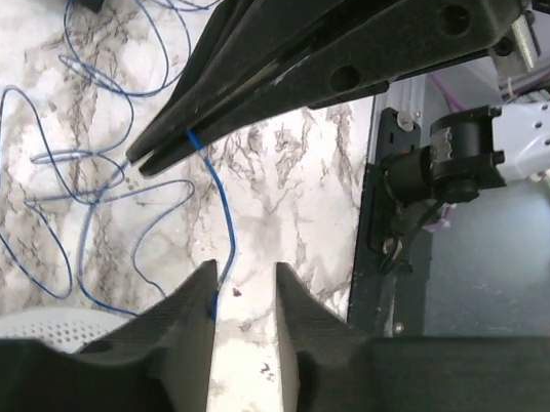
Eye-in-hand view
Find the distance between point 386,141 and the camera.
A. 53.1 cm
B. 104.6 cm
A
What's the as-the-crow-flies distance from point 71,217 to point 110,162?
A. 5.8 cm
B. 2.8 cm
A
Report the depth value at point 503,100.
A. 72.7 cm
B. 157.2 cm
A
